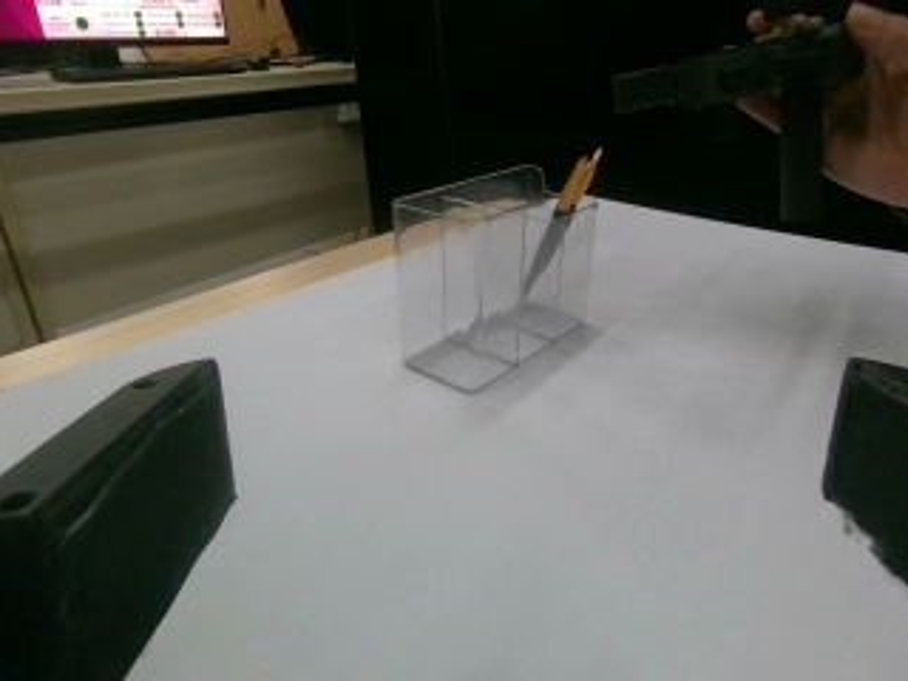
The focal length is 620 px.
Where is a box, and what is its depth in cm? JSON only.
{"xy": [495, 256], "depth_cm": 32.0}
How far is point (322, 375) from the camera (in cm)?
36.6
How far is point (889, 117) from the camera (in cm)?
34.4
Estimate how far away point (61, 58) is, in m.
1.62
